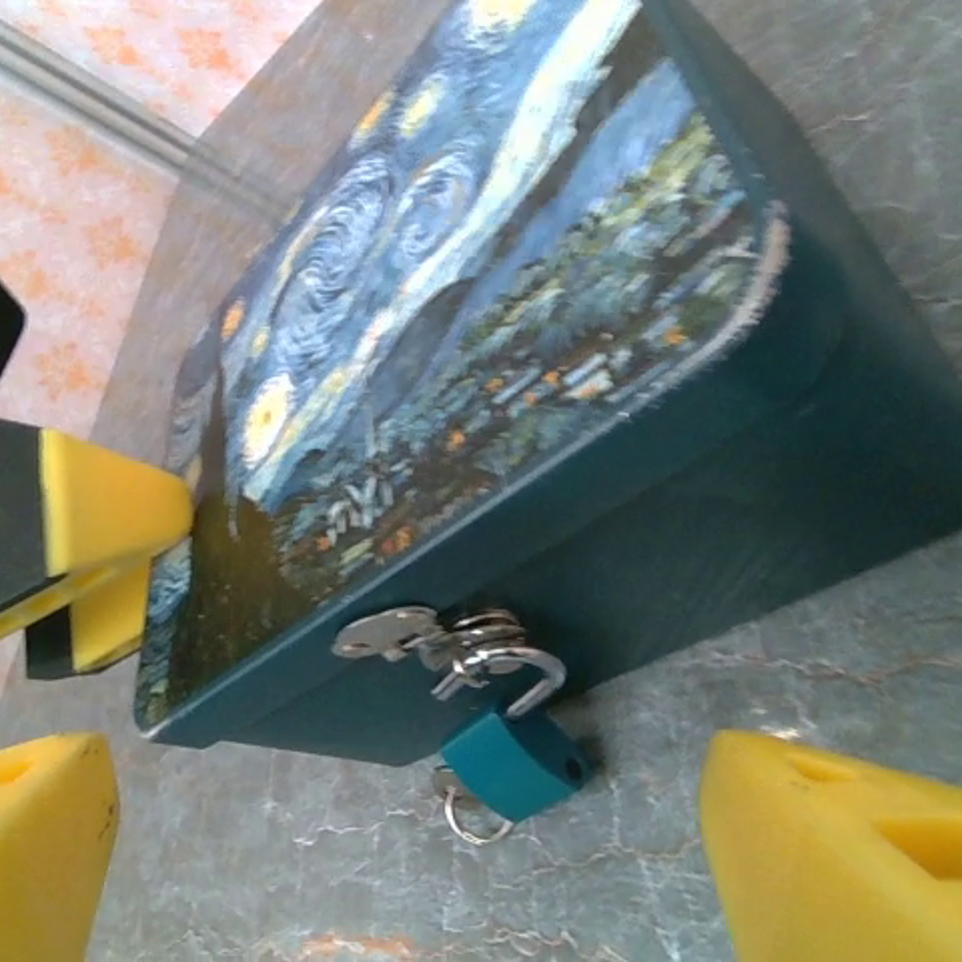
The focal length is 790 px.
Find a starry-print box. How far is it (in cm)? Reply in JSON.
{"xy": [572, 361], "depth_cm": 10.4}
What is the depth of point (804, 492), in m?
0.114
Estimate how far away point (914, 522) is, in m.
0.124
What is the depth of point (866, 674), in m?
0.132
